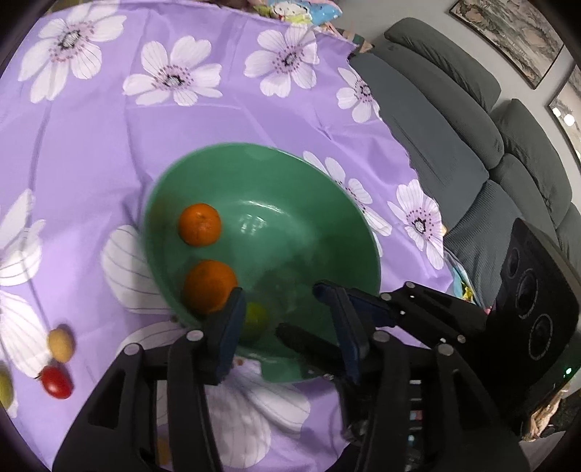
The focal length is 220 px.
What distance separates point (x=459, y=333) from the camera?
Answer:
Approximately 0.103 m
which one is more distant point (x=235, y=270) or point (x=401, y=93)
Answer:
Point (x=401, y=93)
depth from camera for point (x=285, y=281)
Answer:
Approximately 0.238 m
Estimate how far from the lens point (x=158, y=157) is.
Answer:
Approximately 0.237 m
